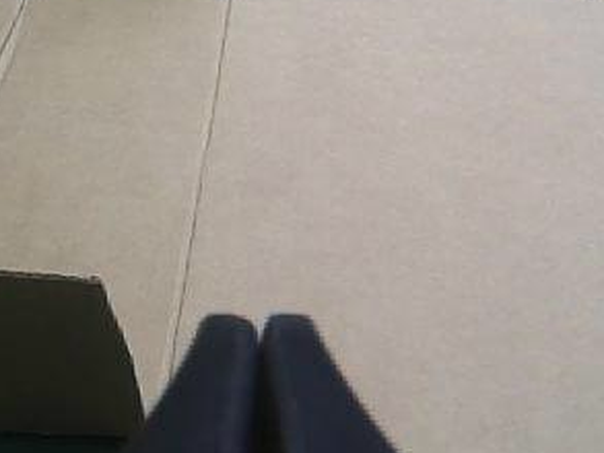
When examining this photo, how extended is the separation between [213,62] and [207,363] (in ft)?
1.158

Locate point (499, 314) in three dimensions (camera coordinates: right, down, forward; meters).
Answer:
(0.068, 0.030, 0.361)

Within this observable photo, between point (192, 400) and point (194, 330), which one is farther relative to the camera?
point (194, 330)

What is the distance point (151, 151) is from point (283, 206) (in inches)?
2.33

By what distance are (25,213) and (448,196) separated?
16.1 centimetres

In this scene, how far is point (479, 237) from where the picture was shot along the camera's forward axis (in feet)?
1.268

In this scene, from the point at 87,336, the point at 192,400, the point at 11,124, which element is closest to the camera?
the point at 192,400

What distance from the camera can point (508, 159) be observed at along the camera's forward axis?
16.52 inches

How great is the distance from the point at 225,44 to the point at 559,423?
222 millimetres

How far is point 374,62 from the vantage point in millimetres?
459

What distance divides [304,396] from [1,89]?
13.87 inches

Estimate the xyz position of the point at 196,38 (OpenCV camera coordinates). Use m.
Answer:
(-0.048, -0.086, 0.457)

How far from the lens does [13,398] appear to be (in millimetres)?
294

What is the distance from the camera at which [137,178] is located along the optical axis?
0.389 m

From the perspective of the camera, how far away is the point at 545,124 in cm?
43.8

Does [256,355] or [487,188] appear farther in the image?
[487,188]

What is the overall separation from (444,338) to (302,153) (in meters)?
0.101

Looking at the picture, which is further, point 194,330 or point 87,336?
point 194,330

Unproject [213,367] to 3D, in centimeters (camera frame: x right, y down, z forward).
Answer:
(-0.9, 1.4, 10.4)

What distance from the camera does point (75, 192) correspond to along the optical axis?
1.250 ft

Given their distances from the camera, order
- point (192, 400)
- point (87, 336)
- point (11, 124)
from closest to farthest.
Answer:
point (192, 400)
point (87, 336)
point (11, 124)

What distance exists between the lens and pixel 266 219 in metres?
0.381

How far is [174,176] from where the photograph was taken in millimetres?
392
